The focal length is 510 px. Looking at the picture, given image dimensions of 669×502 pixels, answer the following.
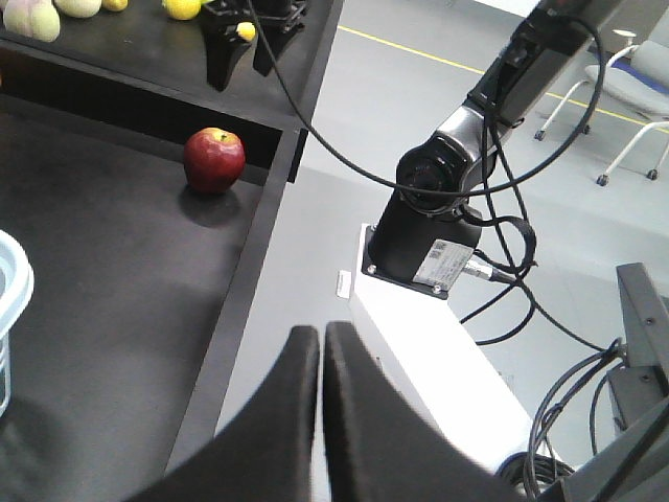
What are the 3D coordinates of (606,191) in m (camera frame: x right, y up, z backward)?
(1.462, 0.204, -2.707)

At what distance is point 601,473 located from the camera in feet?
0.97

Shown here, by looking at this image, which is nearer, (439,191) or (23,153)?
(439,191)

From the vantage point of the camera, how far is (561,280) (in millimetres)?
2020

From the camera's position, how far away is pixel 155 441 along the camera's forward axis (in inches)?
16.52

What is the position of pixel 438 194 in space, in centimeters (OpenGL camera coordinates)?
(9.7, 3.2, -44.2)

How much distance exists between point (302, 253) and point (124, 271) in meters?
1.17

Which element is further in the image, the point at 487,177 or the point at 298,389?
the point at 487,177

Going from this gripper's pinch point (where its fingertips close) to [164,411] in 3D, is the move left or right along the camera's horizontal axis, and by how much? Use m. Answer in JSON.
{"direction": "left", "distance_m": 0.137}

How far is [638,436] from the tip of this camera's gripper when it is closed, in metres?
0.24

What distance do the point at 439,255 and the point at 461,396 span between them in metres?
0.13

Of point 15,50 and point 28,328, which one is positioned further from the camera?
point 15,50

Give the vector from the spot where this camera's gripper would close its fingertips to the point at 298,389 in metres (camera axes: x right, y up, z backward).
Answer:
(-0.005, 0.004, 0.034)

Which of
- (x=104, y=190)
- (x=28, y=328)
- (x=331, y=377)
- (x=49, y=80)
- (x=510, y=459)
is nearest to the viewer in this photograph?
(x=331, y=377)

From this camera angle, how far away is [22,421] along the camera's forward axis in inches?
15.84

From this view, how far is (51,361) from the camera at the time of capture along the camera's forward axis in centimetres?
44.8

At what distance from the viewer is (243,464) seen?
0.214 feet

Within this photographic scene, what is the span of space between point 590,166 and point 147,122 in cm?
278.5

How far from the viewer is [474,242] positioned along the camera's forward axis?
49.2cm

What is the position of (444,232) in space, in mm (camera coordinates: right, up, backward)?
(111, -2, -479)

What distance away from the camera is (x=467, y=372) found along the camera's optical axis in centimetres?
44.9

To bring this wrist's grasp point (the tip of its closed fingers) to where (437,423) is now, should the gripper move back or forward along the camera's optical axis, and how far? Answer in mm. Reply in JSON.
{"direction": "forward", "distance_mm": 282}

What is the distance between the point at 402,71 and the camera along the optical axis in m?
3.24

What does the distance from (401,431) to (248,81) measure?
96.2 cm

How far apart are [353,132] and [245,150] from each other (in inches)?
70.18

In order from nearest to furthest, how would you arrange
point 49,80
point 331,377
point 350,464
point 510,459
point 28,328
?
point 350,464 → point 331,377 → point 510,459 → point 28,328 → point 49,80
